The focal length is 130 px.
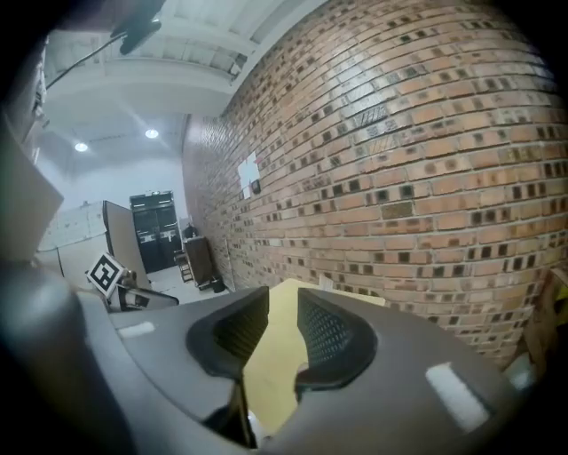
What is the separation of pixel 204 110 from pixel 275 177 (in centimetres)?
135.2

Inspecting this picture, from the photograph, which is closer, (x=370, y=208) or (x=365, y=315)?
(x=365, y=315)

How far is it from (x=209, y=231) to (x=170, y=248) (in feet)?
12.558

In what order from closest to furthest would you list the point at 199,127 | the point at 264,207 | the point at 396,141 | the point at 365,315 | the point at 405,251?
1. the point at 365,315
2. the point at 396,141
3. the point at 405,251
4. the point at 264,207
5. the point at 199,127

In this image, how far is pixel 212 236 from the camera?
89.56 inches

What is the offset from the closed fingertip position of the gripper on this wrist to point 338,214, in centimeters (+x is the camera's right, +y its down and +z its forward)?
(25.0, -8.9, 47.0)

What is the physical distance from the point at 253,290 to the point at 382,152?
574mm

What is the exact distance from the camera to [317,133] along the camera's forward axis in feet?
1.829

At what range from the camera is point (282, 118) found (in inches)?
26.54

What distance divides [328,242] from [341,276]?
19.0 cm

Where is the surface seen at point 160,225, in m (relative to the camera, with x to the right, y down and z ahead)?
(-4.918, 0.108, 4.173)

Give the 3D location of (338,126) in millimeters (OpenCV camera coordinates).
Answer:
(231, -410, 479)

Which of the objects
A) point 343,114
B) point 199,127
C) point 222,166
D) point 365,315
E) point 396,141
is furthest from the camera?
point 199,127

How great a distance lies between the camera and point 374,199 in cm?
45.3

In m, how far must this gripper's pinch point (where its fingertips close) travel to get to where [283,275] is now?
0.909

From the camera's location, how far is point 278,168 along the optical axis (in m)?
0.784

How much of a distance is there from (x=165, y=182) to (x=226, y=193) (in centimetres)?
507.8

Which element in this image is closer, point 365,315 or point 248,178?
point 365,315

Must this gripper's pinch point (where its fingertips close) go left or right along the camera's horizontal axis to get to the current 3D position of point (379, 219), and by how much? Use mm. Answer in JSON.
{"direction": "right", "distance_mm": 372}

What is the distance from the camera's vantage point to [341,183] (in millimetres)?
537

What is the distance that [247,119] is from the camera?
0.917 m

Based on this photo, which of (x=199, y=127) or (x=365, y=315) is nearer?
(x=365, y=315)

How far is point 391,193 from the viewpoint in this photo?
1.325 ft

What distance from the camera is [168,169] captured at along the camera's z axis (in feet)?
13.694

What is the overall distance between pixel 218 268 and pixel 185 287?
118.7 centimetres

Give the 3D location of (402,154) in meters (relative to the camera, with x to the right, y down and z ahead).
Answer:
(0.408, -0.237, 0.344)

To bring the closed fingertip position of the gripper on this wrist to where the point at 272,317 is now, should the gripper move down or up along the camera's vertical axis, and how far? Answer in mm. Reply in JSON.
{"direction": "down", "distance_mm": 383}
